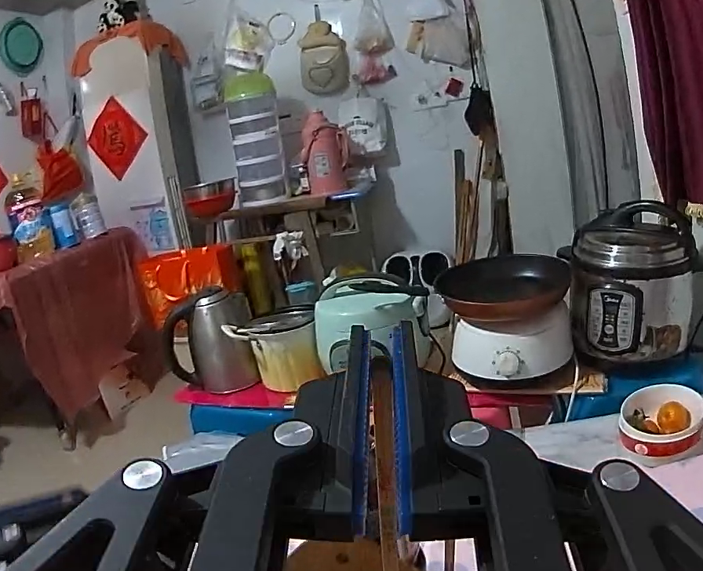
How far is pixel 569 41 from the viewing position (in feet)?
5.836

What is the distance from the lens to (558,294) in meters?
0.756

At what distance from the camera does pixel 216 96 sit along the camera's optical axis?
2.368m

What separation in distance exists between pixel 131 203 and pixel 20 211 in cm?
85.5

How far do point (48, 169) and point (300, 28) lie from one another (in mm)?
1697

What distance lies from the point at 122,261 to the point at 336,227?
987 millimetres

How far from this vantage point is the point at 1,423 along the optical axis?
6.132 ft

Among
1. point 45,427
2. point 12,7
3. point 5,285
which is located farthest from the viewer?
point 12,7

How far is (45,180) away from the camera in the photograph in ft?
7.819

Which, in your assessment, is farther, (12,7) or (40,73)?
(40,73)

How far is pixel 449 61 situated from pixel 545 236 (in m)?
0.947

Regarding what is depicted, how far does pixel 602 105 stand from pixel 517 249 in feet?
2.575

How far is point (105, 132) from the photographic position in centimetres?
223.8

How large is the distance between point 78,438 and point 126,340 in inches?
19.63

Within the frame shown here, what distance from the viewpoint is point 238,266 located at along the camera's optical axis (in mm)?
2121

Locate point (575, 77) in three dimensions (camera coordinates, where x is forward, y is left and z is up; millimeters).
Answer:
(1825, -992, 901)

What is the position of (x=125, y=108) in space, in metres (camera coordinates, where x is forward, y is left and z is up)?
(2.170, 1.183, 0.866)

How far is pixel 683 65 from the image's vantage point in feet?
2.179

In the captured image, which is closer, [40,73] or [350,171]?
[350,171]

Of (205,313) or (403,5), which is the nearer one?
(205,313)

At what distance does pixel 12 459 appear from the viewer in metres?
1.570

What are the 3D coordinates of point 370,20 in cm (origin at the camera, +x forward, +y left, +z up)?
(210.2, -8.1, 128.9)

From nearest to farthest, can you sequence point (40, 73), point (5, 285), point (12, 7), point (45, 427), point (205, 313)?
point (205, 313), point (5, 285), point (45, 427), point (12, 7), point (40, 73)
